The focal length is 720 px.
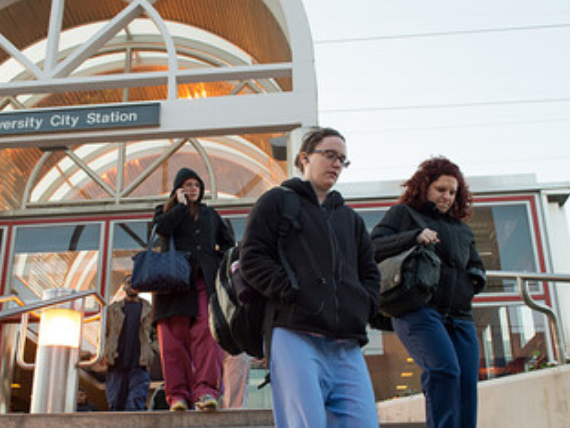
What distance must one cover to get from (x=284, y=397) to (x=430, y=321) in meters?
1.04

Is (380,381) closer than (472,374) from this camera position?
No

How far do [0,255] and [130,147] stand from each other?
108 inches

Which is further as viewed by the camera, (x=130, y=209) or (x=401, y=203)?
(x=130, y=209)

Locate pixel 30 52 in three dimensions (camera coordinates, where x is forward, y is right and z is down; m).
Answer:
(11.83, -4.21, -2.66)

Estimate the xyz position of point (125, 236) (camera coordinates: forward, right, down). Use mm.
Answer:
(10932, -2464, 356)

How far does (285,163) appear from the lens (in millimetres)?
9971

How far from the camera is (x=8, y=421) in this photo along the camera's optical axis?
4.69 metres

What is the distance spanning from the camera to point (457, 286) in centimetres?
357

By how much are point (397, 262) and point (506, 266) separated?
769 cm

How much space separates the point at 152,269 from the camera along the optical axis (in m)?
4.88

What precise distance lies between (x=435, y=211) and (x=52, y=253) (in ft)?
27.7

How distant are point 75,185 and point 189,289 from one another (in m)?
7.54

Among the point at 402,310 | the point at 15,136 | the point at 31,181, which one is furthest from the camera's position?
the point at 31,181

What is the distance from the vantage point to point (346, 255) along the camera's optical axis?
9.71 ft

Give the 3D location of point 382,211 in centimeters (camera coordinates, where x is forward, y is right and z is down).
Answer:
(1082, 146, -3)

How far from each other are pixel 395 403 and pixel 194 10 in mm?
7931

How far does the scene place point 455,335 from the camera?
355 cm

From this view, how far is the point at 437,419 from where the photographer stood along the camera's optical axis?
10.6 ft

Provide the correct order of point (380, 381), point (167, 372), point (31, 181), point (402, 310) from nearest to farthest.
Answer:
point (402, 310) < point (167, 372) < point (380, 381) < point (31, 181)

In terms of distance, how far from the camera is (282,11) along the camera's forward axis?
9.12 metres

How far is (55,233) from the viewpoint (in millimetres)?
11036

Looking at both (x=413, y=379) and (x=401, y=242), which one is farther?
(x=413, y=379)
